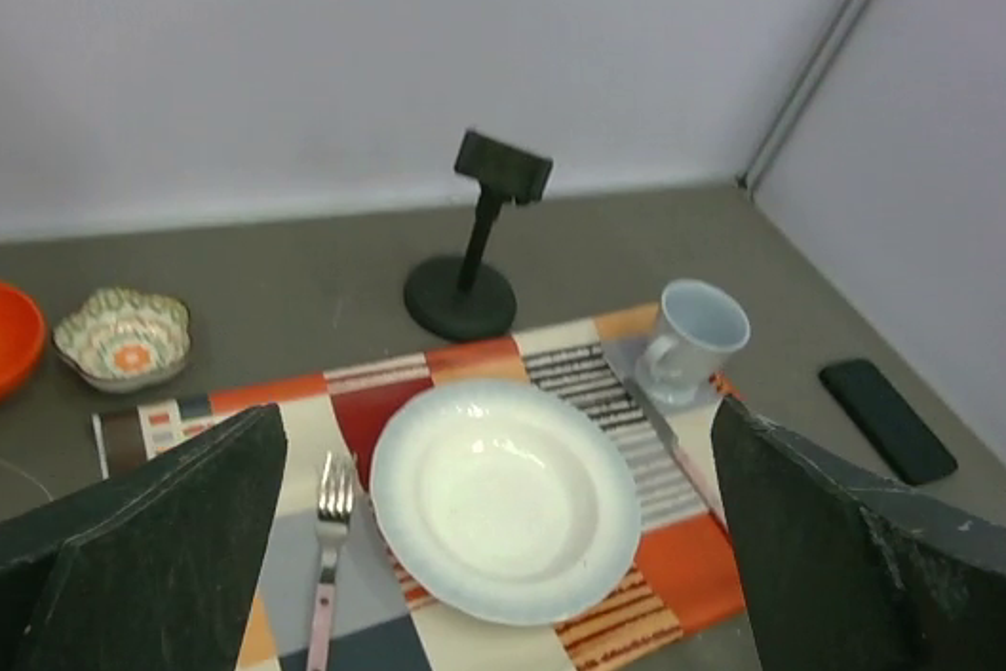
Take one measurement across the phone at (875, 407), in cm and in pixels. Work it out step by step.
Actual size ≈ 14.9 cm
Edges: (837, 363), (936, 479)
Size in the image = √((936 - 837)² + (479 - 363)²) = 153 px
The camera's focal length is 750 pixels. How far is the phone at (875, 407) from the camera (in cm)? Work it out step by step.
Distance = focal length × actual size / size in the image = 750 × 14.9 / 153 = 73.0 cm
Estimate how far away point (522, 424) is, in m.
0.620
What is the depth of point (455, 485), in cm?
57.7
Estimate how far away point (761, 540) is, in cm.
12.2
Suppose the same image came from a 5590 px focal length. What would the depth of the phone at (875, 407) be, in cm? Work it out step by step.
Distance = focal length × actual size / size in the image = 5590 × 14.9 / 153 = 544.4 cm
